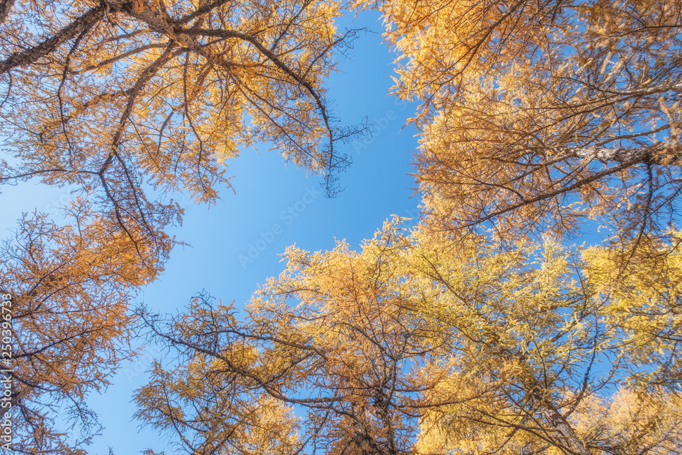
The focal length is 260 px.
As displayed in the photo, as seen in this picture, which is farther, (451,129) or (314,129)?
(314,129)

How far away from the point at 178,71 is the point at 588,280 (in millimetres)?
8545

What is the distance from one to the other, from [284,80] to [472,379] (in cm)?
520

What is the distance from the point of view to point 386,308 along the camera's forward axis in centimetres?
440

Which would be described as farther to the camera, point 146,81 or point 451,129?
point 146,81

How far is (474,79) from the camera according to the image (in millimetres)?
4444

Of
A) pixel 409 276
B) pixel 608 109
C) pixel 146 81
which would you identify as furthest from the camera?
pixel 409 276

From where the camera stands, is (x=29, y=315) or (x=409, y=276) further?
(x=409, y=276)

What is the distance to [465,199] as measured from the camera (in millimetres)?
3452

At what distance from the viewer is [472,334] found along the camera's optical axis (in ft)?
14.2

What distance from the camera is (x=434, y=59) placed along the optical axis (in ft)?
12.7

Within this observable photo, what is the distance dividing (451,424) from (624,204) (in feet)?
11.9

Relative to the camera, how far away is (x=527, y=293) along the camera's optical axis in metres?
4.83

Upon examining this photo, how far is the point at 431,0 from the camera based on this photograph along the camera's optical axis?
336 centimetres

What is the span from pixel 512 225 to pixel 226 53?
4408mm

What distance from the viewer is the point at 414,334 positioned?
3993 mm

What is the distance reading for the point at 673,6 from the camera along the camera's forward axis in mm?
2327

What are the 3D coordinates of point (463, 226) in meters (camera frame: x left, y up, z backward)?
(-1.60, 0.02, -3.37)

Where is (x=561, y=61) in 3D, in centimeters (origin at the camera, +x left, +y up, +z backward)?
(-267, 201, -310)

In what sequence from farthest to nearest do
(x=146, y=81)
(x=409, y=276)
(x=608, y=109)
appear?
(x=409, y=276), (x=146, y=81), (x=608, y=109)

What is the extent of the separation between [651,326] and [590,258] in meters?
2.12

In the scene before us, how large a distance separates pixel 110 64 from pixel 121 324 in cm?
418

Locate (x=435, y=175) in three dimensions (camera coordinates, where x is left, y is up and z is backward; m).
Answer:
(-1.24, 0.69, -3.40)
